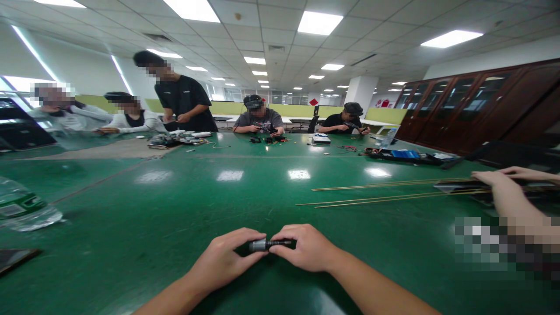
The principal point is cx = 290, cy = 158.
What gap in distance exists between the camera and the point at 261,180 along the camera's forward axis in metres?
0.598

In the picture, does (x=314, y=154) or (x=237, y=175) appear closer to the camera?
(x=237, y=175)

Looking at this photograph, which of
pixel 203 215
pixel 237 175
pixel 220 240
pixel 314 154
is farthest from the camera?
pixel 314 154

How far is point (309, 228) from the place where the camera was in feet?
0.911

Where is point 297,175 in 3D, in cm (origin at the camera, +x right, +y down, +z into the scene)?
(3.3, 10.9, 65.5)

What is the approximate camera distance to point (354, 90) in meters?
5.522

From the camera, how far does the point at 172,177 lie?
1.973 feet

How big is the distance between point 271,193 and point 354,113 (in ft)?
4.883

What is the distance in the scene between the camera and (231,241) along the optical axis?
0.786 ft

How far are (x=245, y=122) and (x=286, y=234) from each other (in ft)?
5.202

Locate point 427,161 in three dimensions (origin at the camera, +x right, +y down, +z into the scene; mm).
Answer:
(889, 29, 879)

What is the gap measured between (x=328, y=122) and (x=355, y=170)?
47.54 inches

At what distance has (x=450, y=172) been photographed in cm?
78.1

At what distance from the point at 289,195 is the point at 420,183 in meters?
0.625

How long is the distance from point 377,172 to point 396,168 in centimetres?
15.1

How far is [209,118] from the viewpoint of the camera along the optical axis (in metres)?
1.525

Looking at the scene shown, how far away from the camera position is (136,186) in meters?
0.531

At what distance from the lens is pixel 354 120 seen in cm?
153.7

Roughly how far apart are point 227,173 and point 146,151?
2.329 feet

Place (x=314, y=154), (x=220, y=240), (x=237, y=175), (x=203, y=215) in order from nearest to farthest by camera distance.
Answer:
(x=220, y=240) < (x=203, y=215) < (x=237, y=175) < (x=314, y=154)

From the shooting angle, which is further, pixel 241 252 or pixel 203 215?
pixel 203 215

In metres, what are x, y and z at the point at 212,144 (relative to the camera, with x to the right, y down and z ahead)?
(-0.617, -0.142, 1.077)

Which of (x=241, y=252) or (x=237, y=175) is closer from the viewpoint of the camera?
(x=241, y=252)
